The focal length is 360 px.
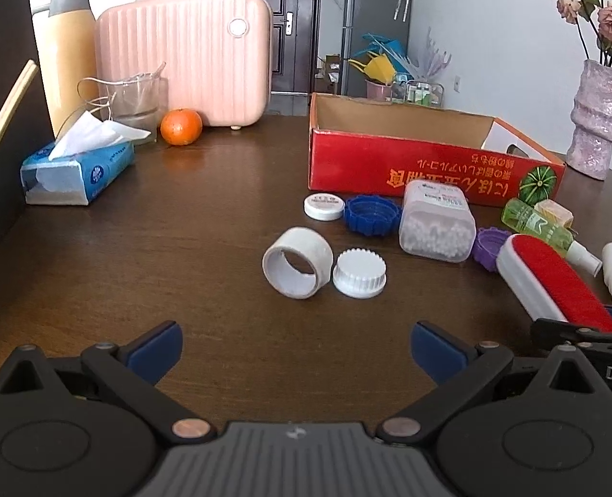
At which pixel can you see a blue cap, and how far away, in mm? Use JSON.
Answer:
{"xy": [372, 215], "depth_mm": 319}

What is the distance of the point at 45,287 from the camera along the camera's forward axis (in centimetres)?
23.5

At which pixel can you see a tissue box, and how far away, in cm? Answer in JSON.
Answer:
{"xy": [76, 167], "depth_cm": 31.7}

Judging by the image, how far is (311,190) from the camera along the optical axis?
1.307 ft

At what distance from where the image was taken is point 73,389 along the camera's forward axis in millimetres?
79

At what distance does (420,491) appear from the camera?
0.142 ft

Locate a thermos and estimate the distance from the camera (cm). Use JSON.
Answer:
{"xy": [67, 54], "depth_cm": 46.5}

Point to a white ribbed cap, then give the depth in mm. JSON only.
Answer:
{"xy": [360, 272], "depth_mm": 257}

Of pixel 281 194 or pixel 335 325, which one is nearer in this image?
pixel 335 325

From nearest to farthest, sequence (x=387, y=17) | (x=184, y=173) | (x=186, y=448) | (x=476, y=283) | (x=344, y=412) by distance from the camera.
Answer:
(x=186, y=448), (x=344, y=412), (x=476, y=283), (x=184, y=173), (x=387, y=17)

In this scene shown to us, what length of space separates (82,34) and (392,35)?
2823 millimetres

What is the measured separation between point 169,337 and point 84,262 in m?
0.20

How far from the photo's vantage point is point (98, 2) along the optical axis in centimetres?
197.4

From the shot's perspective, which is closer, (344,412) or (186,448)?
(186,448)

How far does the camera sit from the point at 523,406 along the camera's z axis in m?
0.06

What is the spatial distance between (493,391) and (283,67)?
193.18 inches

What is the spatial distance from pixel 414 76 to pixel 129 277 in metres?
2.36

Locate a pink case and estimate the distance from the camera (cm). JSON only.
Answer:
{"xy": [189, 58], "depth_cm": 49.0}

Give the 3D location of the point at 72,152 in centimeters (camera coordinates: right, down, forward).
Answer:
(-25.8, -10.4, 32.6)

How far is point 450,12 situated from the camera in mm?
1702

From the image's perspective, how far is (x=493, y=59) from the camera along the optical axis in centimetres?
130.9

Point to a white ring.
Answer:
[297, 267]

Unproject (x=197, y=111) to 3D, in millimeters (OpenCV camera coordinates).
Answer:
(-179, -225, 543)
